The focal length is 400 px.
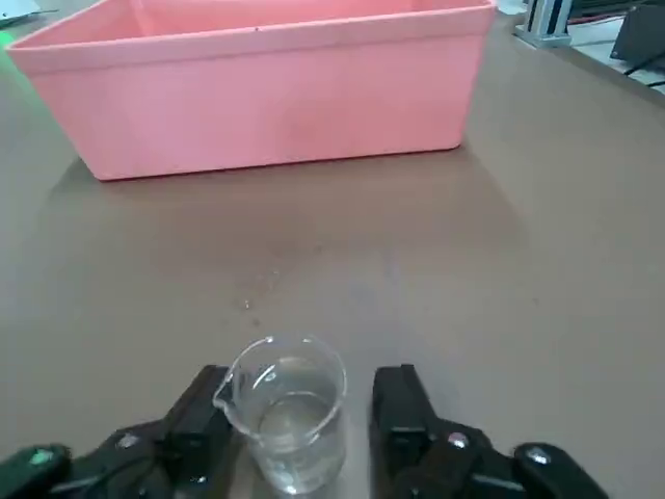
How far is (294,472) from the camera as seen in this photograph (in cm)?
13.1

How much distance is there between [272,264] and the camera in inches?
9.34

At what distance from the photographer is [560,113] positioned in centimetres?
36.4

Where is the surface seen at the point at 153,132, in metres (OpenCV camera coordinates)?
(-0.134, -0.089, 0.294)

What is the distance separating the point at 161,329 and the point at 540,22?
58.2 centimetres

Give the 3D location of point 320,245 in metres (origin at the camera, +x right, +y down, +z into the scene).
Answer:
(-0.009, -0.005, 0.247)

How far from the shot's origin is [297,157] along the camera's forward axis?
31.8cm

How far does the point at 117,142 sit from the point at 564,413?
32.5 centimetres

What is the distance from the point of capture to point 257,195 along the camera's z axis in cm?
29.3

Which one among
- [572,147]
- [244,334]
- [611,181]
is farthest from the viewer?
[572,147]

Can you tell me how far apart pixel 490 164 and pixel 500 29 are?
413 millimetres

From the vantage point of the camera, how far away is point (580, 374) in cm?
17.1

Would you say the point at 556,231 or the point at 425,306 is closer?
the point at 425,306

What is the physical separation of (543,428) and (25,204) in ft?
1.216

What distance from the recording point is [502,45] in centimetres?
53.4

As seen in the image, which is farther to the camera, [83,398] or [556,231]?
[556,231]

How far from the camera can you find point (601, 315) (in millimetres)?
194

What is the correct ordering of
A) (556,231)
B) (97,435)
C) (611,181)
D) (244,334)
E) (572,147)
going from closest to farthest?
(97,435) → (244,334) → (556,231) → (611,181) → (572,147)

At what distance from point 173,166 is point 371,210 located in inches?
6.46

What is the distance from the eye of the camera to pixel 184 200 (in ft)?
0.971

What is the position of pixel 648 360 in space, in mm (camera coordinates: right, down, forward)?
(137, 47, 174)

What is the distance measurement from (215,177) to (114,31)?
20.8 centimetres
